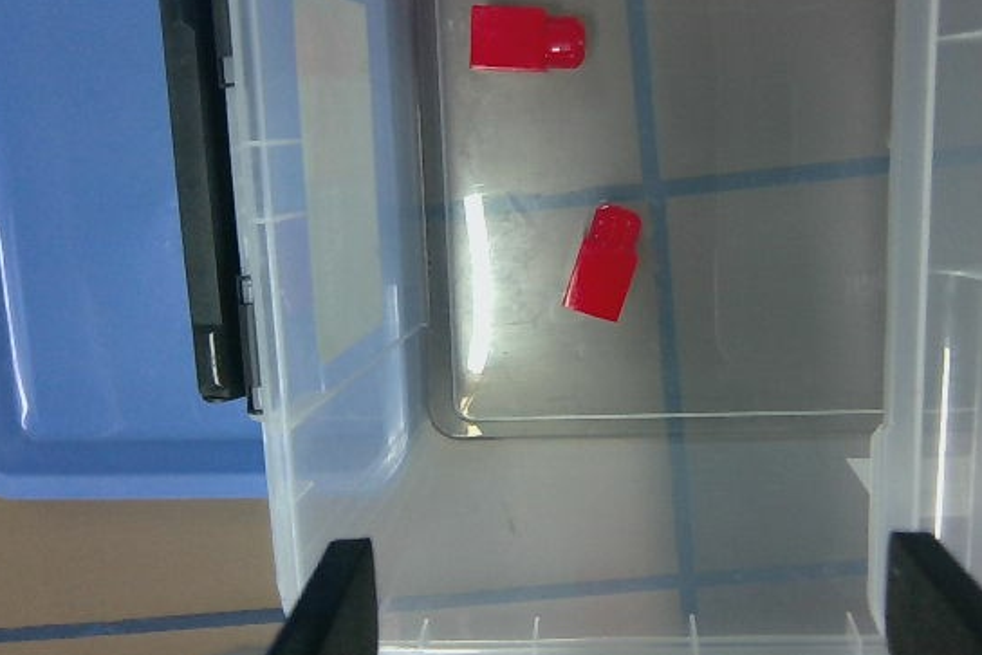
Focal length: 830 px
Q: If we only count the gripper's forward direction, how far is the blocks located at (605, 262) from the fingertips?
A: 0.283 metres in the pointing direction.
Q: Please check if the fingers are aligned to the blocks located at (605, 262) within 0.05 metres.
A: yes
